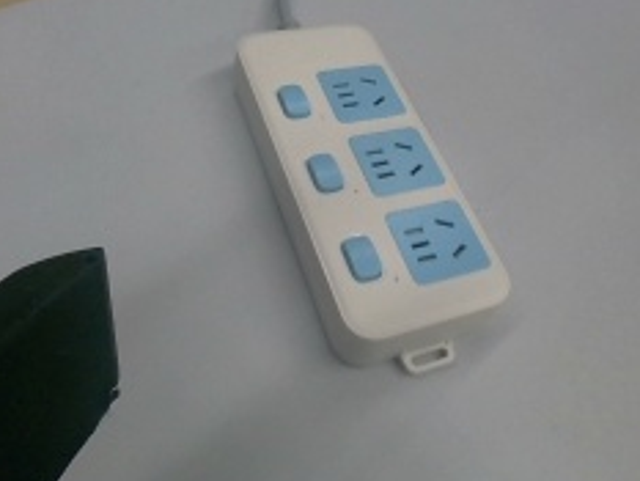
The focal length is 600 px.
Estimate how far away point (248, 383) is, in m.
0.223
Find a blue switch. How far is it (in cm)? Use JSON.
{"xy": [363, 259], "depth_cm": 22.8}
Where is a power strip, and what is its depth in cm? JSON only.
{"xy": [399, 259], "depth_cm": 23.1}
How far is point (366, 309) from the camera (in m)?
0.217
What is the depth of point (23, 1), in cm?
33.1
